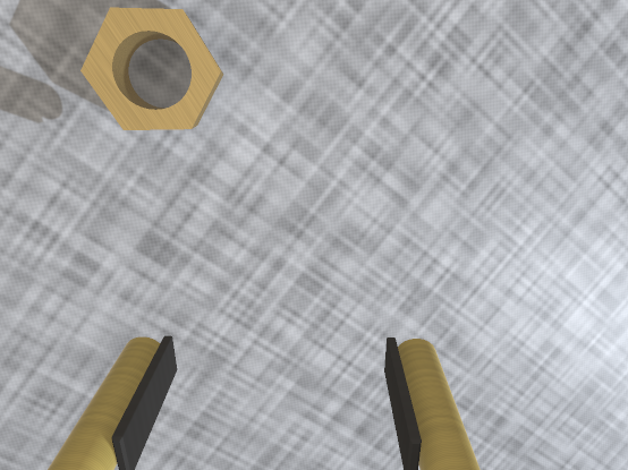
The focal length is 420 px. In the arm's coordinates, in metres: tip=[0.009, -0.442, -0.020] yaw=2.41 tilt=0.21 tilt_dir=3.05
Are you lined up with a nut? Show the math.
Nut: pixel (117, 58)
Going straight down, the gripper lands at: (265, 252)
Offset right in the image ≈ -0.048 m
Offset up in the image ≈ 0.078 m
Image right, in the arm's axes = (cos(yaw), sin(yaw)) = (cos(2.41), sin(2.41)) = (-0.744, 0.668)
Image up, in the arm's axes = (-sin(yaw), cos(yaw)) = (-0.668, -0.744)
Move = offset right * image right + offset up * image up = -0.048 * (-0.744, 0.668) + 0.078 * (-0.668, -0.744) = (-0.016, -0.090) m
New position = tip + move = (0.009, -0.442) + (-0.016, -0.090) = (-0.007, -0.532) m
Length of the move = sqrt((-0.016)^2 + (-0.090)^2) = 0.091 m
Lined up (within 0.02 m)? 0.091 >= 0.02, so no
